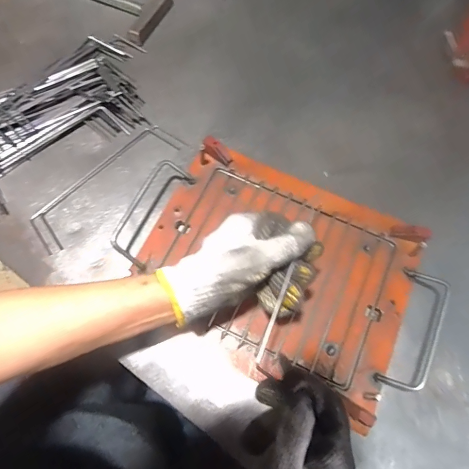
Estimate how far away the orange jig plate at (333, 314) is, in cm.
43.5
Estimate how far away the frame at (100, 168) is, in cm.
49.1
